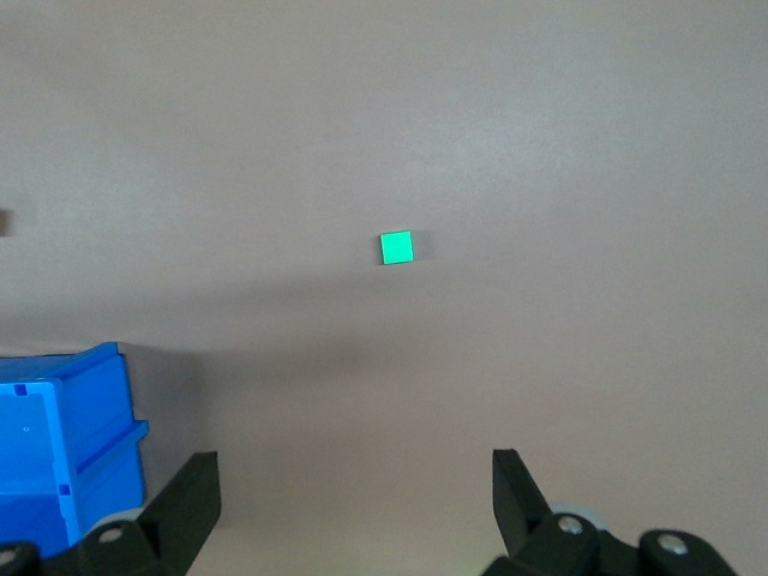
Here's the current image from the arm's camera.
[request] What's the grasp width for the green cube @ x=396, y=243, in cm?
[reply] My estimate is 3.7 cm.
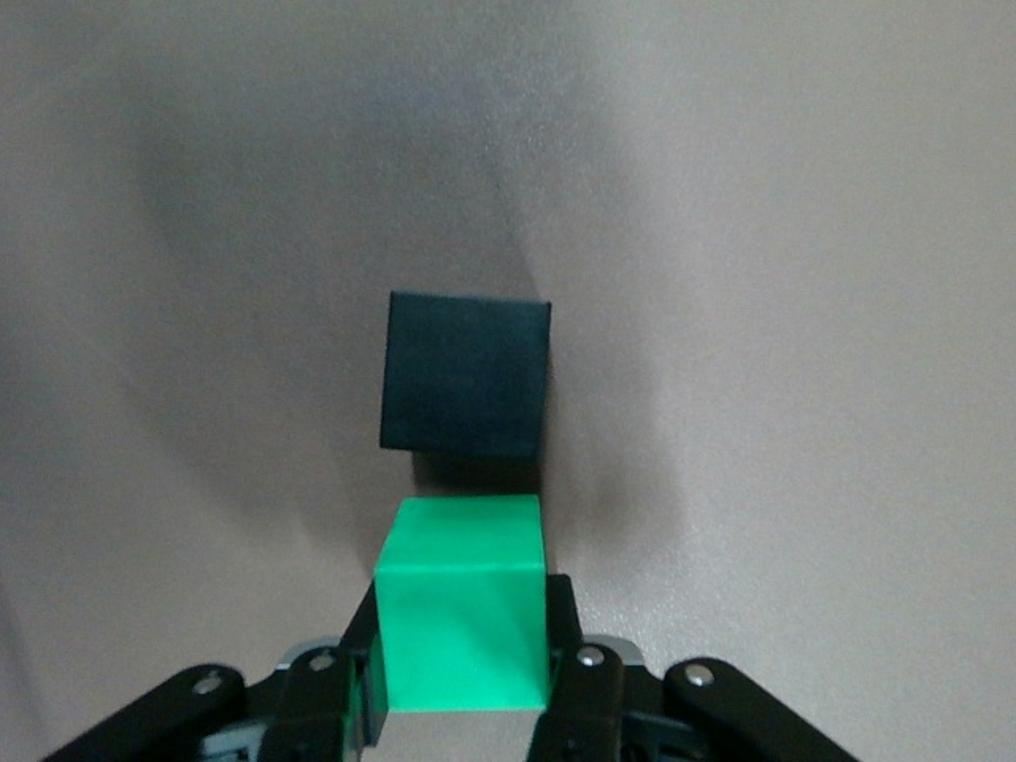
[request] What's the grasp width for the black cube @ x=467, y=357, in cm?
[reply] My estimate is 3.3 cm.
